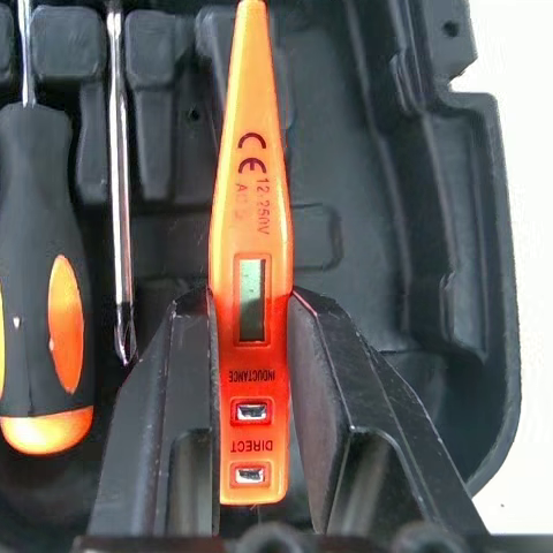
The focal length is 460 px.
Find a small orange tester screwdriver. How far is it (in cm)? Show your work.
Location: (251, 235)
Endpoints: (210, 252), (292, 252)
Apparent size = 292 - 210 = 82 px
Real size: about 1.7 cm
Distance = focal length * real size / apparent size = 460 * 1.7 / 82 = 9.5 cm
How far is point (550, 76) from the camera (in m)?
0.153
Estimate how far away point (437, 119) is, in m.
0.119
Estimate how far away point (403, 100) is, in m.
0.124
